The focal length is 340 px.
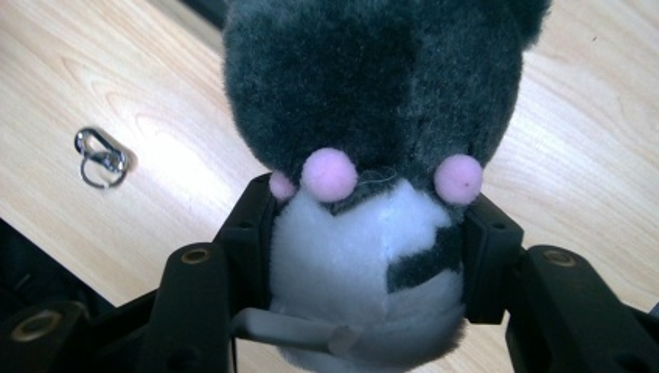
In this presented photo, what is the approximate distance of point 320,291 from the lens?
77 millimetres

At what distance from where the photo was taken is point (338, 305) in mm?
76

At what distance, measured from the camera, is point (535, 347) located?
62mm

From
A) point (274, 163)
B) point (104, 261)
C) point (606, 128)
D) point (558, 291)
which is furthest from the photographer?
point (104, 261)

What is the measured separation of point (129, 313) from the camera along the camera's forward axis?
0.07 meters

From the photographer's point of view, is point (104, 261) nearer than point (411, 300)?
No

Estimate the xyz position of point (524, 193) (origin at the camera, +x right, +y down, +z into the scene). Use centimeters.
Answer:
(14.6, 0.5, 25.0)

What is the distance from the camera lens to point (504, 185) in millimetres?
251

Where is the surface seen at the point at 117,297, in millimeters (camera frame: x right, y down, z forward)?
(-174, 92, 276)

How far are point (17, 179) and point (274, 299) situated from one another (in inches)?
12.33

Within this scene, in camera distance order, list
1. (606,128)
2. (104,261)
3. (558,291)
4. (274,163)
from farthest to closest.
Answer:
1. (104,261)
2. (606,128)
3. (274,163)
4. (558,291)

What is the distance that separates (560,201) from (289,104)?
254 millimetres

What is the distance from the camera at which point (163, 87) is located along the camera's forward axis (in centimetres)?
26.4

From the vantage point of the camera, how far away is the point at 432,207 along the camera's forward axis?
3.08 inches

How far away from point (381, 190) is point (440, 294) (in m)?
0.03

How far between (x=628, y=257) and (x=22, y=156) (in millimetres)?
481

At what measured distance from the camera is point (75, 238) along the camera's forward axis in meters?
0.28

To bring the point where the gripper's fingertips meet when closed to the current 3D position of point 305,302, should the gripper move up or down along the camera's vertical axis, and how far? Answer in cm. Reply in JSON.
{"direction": "down", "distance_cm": 2.1}

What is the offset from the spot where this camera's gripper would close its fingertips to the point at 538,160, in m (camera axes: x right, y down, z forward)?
(0.146, -0.025, 0.136)

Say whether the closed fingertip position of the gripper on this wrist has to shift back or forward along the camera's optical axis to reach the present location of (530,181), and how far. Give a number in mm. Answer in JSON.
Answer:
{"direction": "forward", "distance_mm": 137}

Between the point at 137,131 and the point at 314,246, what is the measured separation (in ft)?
0.81

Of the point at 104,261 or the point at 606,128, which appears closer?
the point at 606,128

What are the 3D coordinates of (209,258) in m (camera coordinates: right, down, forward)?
(-0.025, 0.015, 0.070)

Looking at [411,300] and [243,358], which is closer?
[411,300]

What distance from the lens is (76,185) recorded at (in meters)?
0.27

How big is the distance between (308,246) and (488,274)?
0.04 m

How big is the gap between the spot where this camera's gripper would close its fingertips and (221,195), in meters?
0.18
